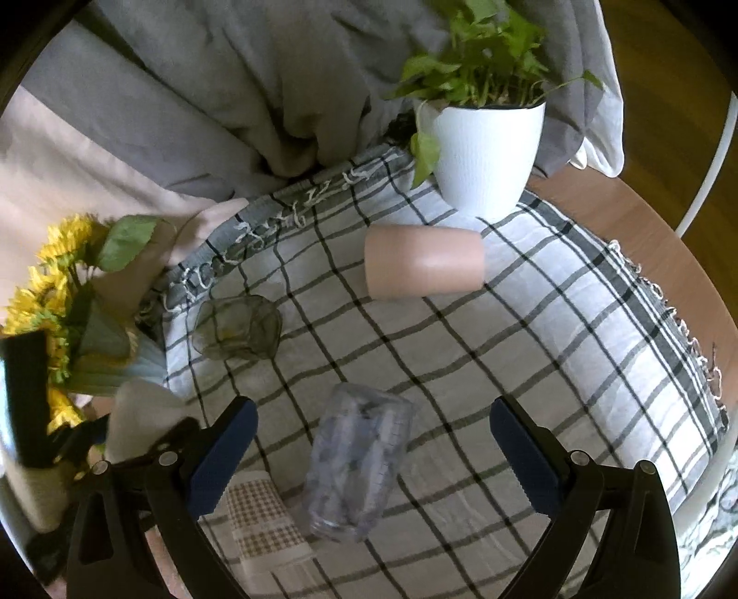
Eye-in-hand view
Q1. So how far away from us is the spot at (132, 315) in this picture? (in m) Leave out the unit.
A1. 0.352

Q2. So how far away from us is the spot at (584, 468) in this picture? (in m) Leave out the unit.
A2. 0.055

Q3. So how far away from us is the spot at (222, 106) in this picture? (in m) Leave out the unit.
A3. 0.225

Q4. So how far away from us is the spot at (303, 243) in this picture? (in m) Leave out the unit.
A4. 0.360

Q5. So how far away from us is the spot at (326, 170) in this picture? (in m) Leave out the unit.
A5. 0.367

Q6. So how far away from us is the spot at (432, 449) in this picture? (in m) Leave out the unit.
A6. 0.223

